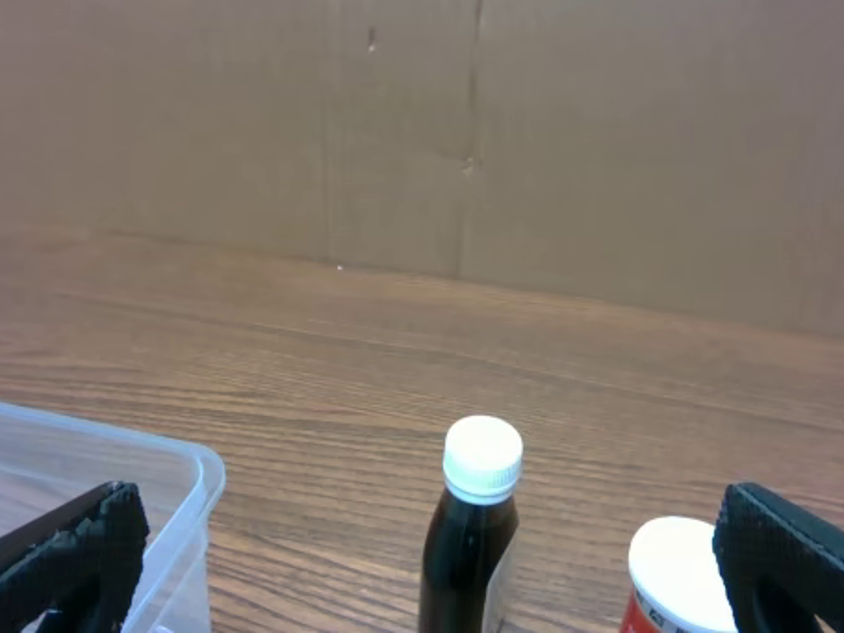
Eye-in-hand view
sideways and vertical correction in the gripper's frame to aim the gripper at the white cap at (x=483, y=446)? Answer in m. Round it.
right by 0.02 and down by 0.04

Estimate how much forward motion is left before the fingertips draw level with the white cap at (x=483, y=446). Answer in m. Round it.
0.07

